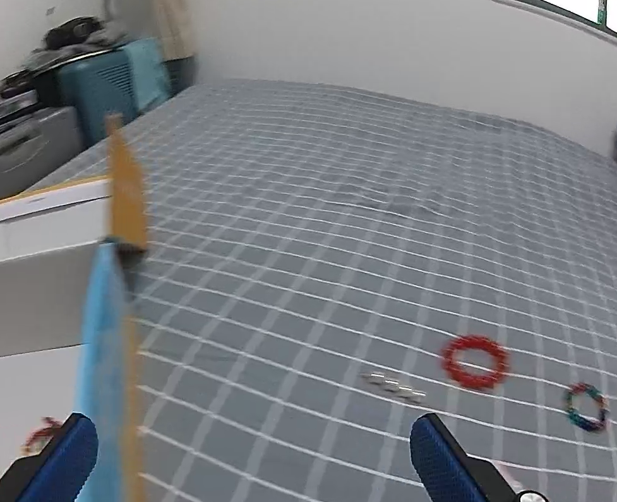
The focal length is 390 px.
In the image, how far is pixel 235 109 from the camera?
104.6 cm

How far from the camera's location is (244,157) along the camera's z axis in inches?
31.95

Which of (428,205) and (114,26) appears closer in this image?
(428,205)

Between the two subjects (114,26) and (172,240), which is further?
(114,26)

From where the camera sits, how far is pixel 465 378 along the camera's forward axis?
34.6 cm

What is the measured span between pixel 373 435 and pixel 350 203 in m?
0.429

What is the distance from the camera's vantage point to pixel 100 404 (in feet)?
0.647

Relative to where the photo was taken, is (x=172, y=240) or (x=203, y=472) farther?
(x=172, y=240)

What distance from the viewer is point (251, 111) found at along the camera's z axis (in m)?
1.029

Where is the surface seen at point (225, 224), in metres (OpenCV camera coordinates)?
(-0.124, -0.042, 0.579)

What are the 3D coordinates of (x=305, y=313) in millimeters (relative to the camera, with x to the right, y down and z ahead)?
(-3, 67, 418)

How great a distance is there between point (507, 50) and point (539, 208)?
0.546 meters

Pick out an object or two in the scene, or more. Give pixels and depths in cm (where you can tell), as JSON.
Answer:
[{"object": "multicolour bracelet", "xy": [586, 407]}, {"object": "box wall", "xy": [112, 380], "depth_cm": 23.6}, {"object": "red bead bracelet", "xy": [475, 363]}, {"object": "grey checked bed cover", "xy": [343, 229], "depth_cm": 58.5}]

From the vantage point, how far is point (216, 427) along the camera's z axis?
29.2 centimetres

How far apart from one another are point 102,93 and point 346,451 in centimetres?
109.7

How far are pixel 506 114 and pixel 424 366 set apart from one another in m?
0.984

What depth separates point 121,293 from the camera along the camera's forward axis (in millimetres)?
314

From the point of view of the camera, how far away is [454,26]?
0.945 meters
